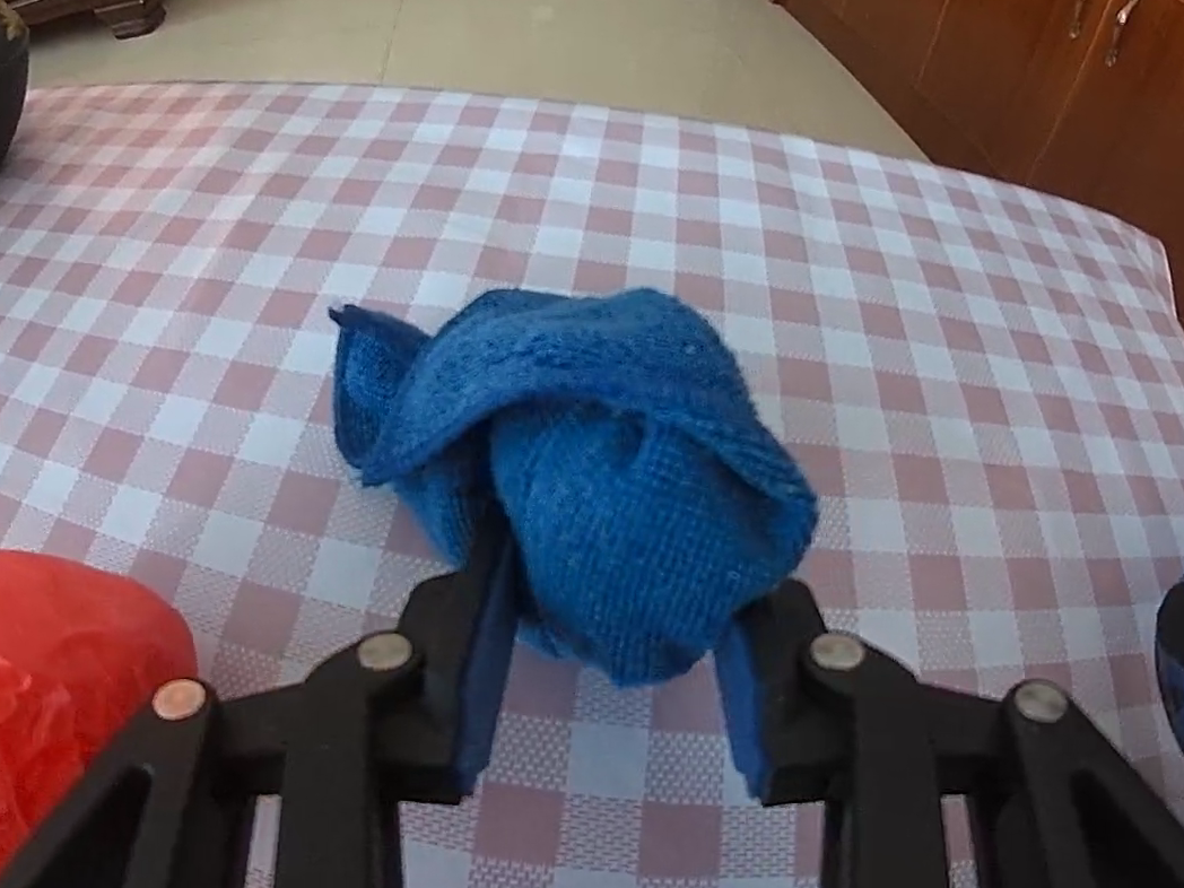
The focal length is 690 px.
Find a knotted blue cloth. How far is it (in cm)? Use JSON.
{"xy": [655, 506], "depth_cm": 9.1}
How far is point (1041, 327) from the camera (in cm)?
20.9
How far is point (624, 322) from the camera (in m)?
0.112
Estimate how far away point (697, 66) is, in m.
1.426
